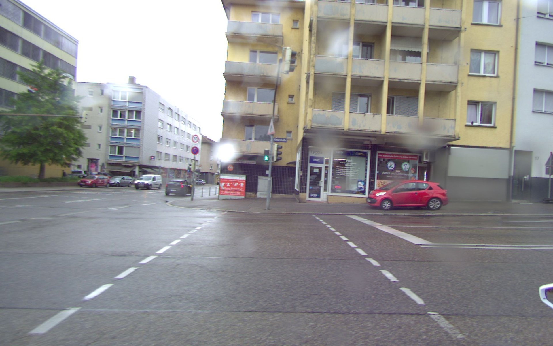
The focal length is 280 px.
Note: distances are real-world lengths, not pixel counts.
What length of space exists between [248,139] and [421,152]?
11979 mm

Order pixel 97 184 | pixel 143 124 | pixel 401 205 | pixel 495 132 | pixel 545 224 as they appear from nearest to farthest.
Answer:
1. pixel 545 224
2. pixel 401 205
3. pixel 495 132
4. pixel 97 184
5. pixel 143 124

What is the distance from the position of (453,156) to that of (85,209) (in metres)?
20.1

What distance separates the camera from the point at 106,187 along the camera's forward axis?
35.1m

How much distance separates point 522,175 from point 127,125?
48796mm

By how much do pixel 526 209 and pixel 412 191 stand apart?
5588 mm

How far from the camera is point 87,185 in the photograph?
32.6 metres

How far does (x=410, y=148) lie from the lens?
17.3 meters

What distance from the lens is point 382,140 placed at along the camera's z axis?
16919 millimetres

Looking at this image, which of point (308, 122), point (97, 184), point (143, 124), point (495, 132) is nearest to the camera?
point (308, 122)

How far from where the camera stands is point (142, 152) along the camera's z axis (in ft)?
150

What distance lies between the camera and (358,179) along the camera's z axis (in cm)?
1732

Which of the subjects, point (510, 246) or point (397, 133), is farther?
point (397, 133)

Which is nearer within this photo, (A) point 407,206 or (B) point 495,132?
(A) point 407,206

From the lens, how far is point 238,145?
71.7ft

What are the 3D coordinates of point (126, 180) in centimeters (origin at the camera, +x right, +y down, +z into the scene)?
(-2125, 75, 3947)

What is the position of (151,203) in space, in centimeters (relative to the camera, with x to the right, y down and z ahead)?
(-779, 170, 1743)

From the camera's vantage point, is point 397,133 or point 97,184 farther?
point 97,184

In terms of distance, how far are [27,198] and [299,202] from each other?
1643 centimetres

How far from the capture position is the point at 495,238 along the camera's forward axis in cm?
710

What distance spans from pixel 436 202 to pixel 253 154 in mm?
12869

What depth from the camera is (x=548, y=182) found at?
17707 mm

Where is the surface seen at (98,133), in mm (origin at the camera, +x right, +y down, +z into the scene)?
(-28876, -6412, 45533)
